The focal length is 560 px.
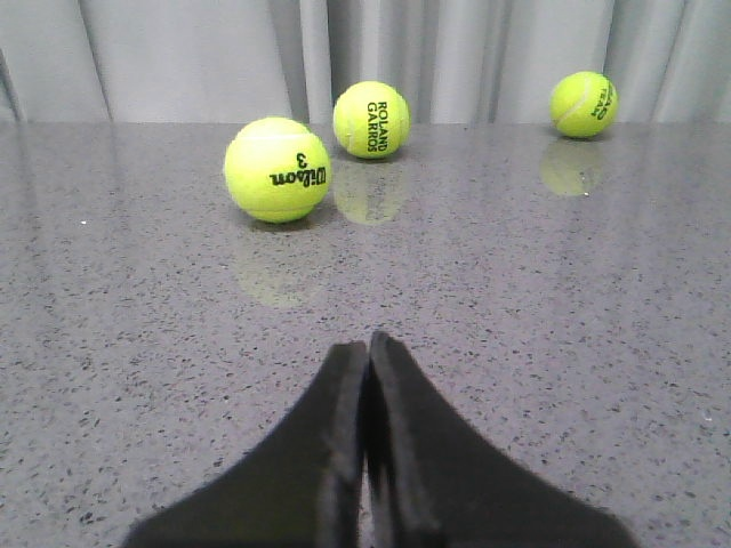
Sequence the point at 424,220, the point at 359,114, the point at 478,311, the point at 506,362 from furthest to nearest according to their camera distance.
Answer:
the point at 359,114
the point at 424,220
the point at 478,311
the point at 506,362

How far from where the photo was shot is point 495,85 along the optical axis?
66.0 centimetres

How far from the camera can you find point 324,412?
3.29 inches

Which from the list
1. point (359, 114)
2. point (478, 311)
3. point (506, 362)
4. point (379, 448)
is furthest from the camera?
point (359, 114)

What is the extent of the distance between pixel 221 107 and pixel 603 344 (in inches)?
19.37

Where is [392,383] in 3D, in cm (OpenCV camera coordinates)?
(0.4, 2.2, 9.2)

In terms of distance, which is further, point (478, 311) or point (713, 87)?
point (713, 87)

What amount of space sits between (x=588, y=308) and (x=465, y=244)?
90mm

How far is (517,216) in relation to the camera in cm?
39.9

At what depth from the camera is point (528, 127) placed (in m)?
0.636

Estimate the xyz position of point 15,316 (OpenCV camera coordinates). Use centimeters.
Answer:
(-16.9, 3.2, 27.5)

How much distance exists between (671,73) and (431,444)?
27.88 inches

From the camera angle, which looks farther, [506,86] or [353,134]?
[506,86]

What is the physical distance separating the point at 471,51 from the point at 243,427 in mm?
522

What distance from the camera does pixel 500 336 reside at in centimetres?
26.5

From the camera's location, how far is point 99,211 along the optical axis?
15.55 inches

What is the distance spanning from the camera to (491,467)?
66 mm

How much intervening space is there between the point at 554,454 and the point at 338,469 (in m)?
0.157

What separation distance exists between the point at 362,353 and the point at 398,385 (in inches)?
0.61

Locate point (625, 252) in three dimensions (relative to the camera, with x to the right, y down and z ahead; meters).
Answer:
(0.159, 0.001, 0.348)

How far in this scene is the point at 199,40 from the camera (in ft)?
1.924

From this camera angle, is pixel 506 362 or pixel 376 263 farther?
pixel 376 263

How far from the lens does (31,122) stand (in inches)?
24.21
